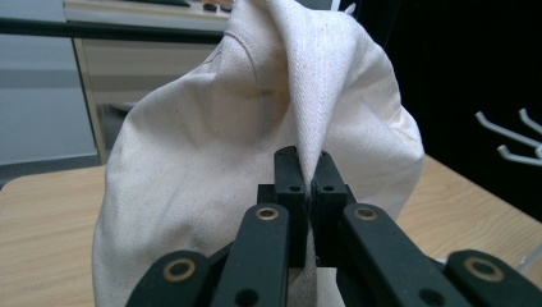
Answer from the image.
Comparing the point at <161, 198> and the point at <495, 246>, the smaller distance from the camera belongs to the point at <161, 198>.
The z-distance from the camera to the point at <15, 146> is 1221mm.
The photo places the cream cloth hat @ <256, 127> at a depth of 142mm.
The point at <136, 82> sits 1363mm from the camera.
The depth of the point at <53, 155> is 1308mm.
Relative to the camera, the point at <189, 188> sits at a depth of 140mm.
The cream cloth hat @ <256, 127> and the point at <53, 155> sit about 1555mm from each other.
